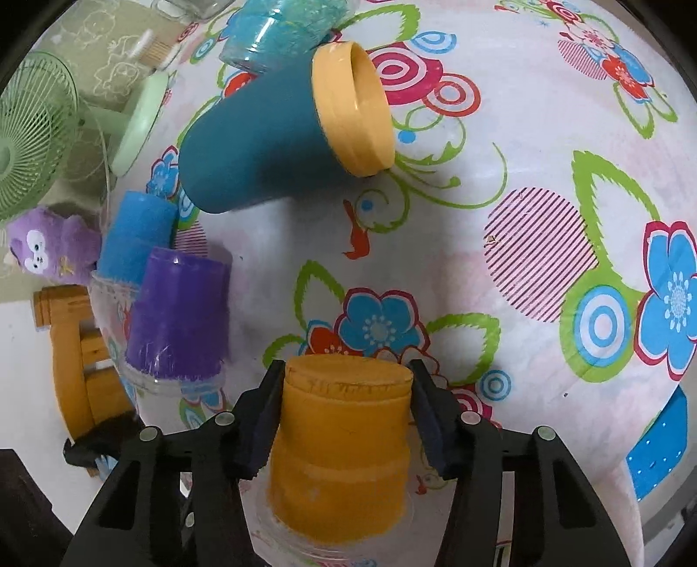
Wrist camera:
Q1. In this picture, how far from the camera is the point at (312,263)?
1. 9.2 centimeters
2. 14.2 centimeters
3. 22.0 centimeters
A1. 2

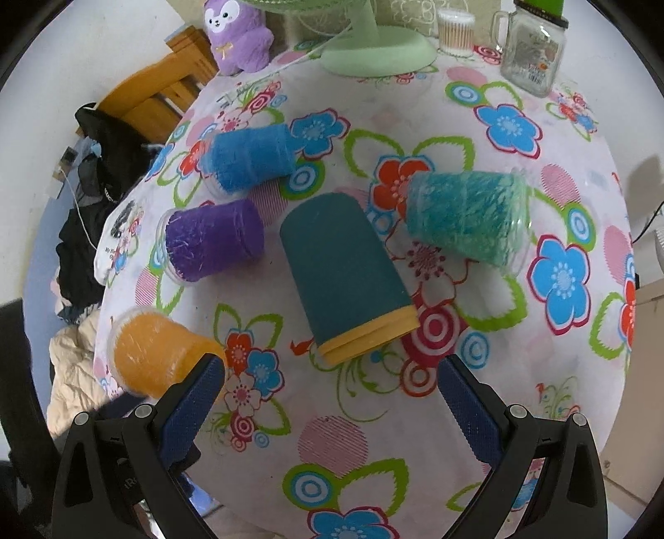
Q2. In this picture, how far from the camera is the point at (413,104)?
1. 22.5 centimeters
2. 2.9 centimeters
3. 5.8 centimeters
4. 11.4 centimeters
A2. 1

